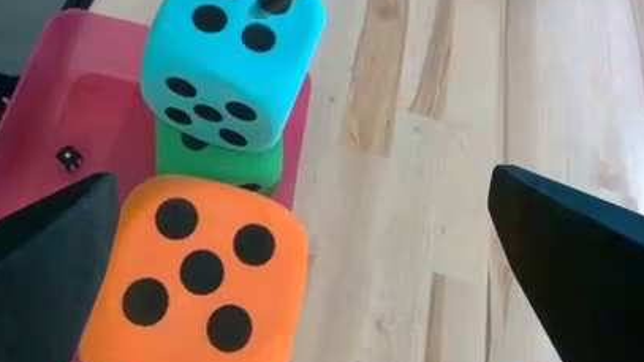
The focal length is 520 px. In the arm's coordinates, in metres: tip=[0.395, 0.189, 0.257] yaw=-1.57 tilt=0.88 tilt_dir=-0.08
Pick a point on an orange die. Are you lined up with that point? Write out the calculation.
Orange die: at (198, 304)
Spot straight below the gripper: (268, 290)
Gap right in the picture: about -0.026 m
Gap up in the picture: about -0.006 m
Picture right, in the arm's axes = (cos(yaw), sin(yaw)) = (cos(-1.57), sin(-1.57)) = (0.001, -1.000)
Picture up, in the arm's axes = (-sin(yaw), cos(yaw)) = (1.000, 0.001)
Move = gap right * picture right + gap up * picture up = -0.026 * (0.001, -1.000) + (-0.006) * (1.000, 0.001) = (-0.006, 0.026) m
Target = tip + move = (0.395, 0.189) + (-0.006, 0.026) = (0.389, 0.215) m
Distance to move = sqrt((-0.006)^2 + 0.026^2) = 0.027 m
Lined up (within 0.02 m)? 0.027 >= 0.02, so no
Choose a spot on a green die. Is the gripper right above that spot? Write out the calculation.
Green die: at (192, 158)
Spot straight below the gripper: (268, 290)
Gap right in the picture: about -0.038 m
Gap up in the picture: about 0.088 m
Picture right, in the arm's axes = (cos(yaw), sin(yaw)) = (cos(-1.57), sin(-1.57)) = (0.001, -1.000)
Picture up, in the arm's axes = (-sin(yaw), cos(yaw)) = (1.000, 0.001)
Move = gap right * picture right + gap up * picture up = -0.038 * (0.001, -1.000) + 0.088 * (1.000, 0.001) = (0.088, 0.038) m
Target = tip + move = (0.395, 0.189) + (0.088, 0.038) = (0.483, 0.227) m
Distance to move = sqrt(0.088^2 + 0.038^2) = 0.096 m
Lined up (within 0.02 m)? 0.096 >= 0.02, so no
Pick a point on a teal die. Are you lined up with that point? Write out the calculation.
Teal die: at (230, 51)
Spot straight below the gripper: (268, 290)
Gap right in the picture: about -0.019 m
Gap up in the picture: about 0.108 m
Picture right, in the arm's axes = (cos(yaw), sin(yaw)) = (cos(-1.57), sin(-1.57)) = (0.001, -1.000)
Picture up, in the arm's axes = (-sin(yaw), cos(yaw)) = (1.000, 0.001)
Move = gap right * picture right + gap up * picture up = -0.019 * (0.001, -1.000) + 0.108 * (1.000, 0.001) = (0.108, 0.019) m
Target = tip + move = (0.395, 0.189) + (0.108, 0.019) = (0.503, 0.208) m
Distance to move = sqrt(0.108^2 + 0.019^2) = 0.110 m
Lined up (within 0.02 m)? 0.110 >= 0.02, so no
